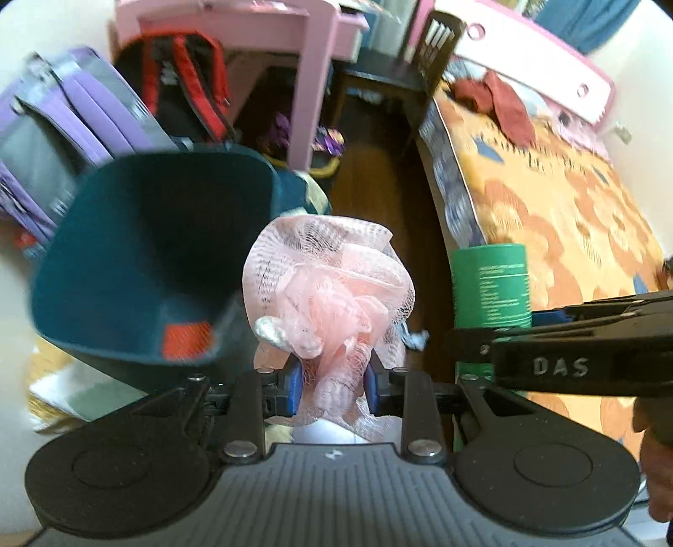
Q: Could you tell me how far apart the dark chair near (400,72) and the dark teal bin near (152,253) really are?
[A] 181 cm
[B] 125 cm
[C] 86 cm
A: B
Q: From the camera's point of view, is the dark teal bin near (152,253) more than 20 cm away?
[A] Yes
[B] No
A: A
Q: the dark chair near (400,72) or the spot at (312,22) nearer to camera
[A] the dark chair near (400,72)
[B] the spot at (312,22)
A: B
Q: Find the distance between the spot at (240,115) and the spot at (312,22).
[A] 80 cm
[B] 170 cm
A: A
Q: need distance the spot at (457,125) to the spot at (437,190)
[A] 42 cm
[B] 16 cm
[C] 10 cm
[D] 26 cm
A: D
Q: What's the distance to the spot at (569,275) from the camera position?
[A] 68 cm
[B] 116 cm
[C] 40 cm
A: A
